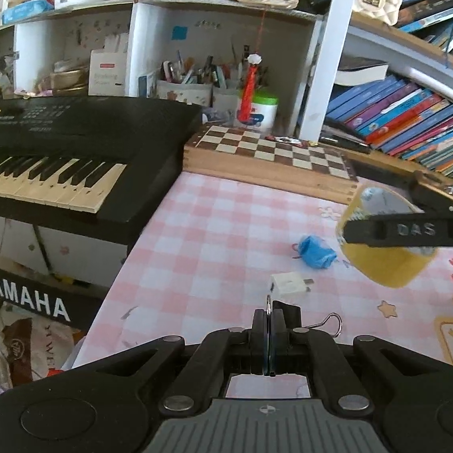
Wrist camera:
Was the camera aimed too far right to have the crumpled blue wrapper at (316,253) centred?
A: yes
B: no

B

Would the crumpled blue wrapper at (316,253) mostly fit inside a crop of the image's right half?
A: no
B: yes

B

